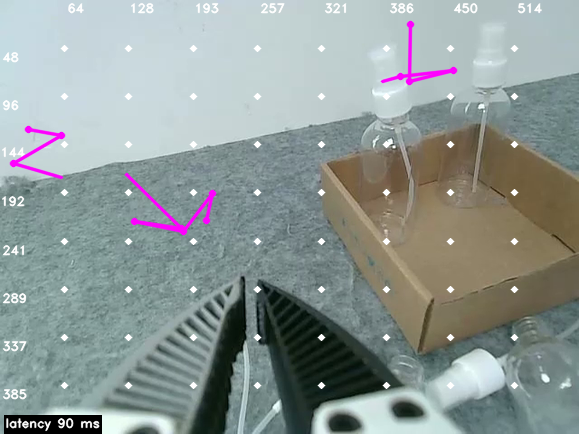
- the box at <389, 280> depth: 0.261 m
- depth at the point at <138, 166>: 0.458 m
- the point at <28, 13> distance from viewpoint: 0.364 m
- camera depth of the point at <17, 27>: 0.369 m
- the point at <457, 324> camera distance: 0.239 m
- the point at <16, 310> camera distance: 0.309 m
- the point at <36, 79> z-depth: 0.399 m
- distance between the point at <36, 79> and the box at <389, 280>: 0.382 m
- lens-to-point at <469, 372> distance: 0.222 m
